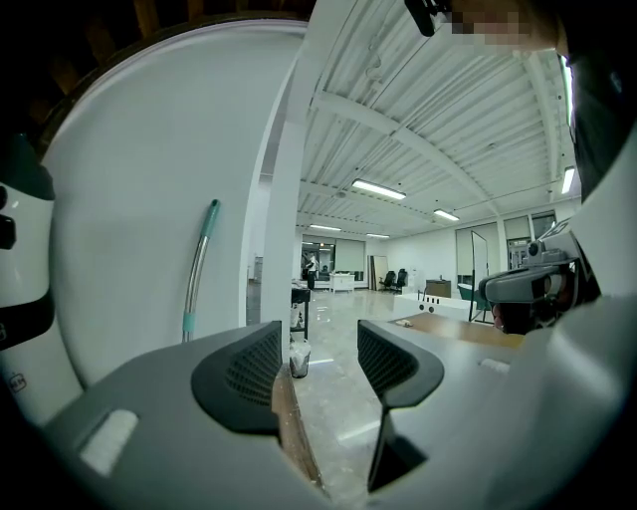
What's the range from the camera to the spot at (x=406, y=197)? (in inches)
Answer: around 128.8 in
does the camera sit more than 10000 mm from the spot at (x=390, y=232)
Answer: no
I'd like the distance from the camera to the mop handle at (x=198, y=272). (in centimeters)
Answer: around 24.8 cm
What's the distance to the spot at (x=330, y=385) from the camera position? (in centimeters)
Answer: around 112.6 cm
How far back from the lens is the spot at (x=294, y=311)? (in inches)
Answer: around 73.3 in
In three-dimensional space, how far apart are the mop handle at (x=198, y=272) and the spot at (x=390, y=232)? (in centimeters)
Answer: around 541.4 cm
